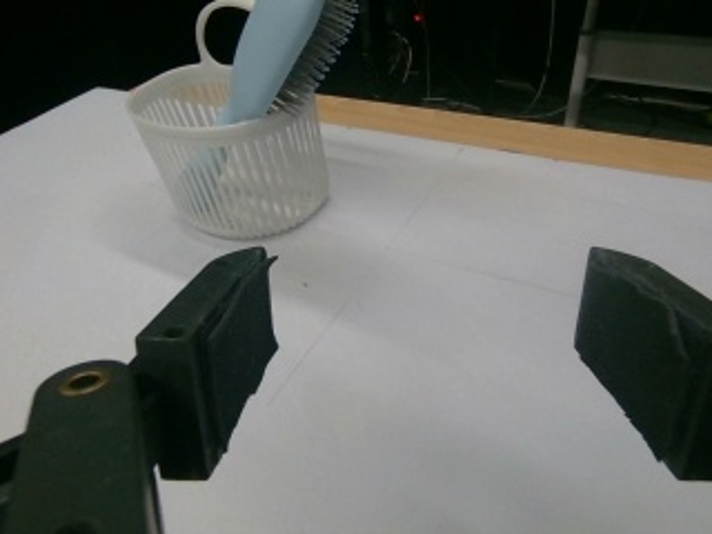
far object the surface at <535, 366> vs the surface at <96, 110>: the surface at <96, 110>
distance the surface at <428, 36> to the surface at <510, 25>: 38cm
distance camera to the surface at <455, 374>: 25cm
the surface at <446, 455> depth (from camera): 22cm
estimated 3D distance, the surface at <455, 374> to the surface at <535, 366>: 4cm
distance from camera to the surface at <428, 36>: 182cm
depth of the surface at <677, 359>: 7cm
